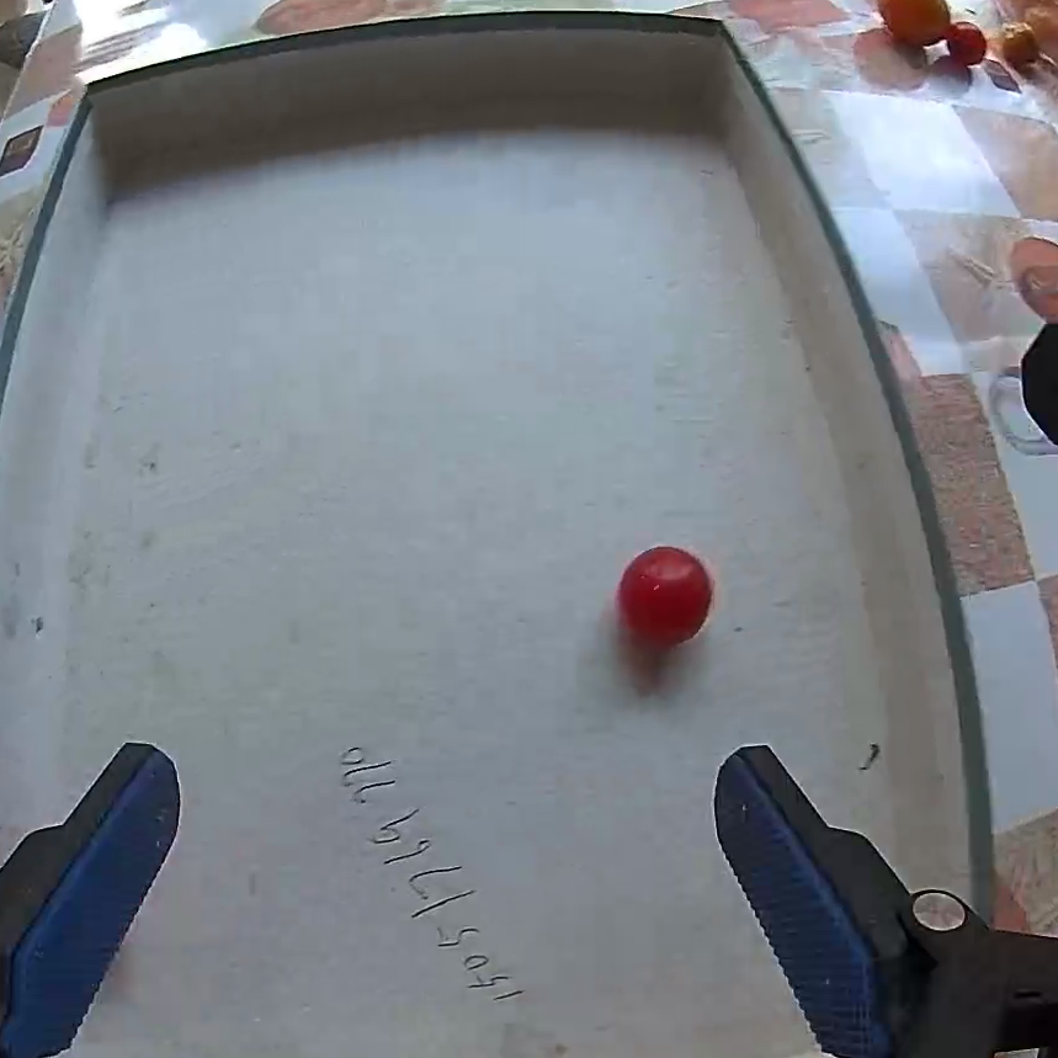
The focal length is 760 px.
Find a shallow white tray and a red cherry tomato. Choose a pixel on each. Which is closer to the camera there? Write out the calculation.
Shallow white tray: pixel (399, 328), depth ~ 19.1 cm
Red cherry tomato: pixel (666, 584), depth ~ 15.2 cm
Compare the depths: 15.2 < 19.1
Closer: red cherry tomato
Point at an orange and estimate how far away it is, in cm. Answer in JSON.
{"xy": [913, 6], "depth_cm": 21.3}
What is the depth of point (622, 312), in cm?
18.9
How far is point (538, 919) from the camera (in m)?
0.144
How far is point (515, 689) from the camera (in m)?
0.160
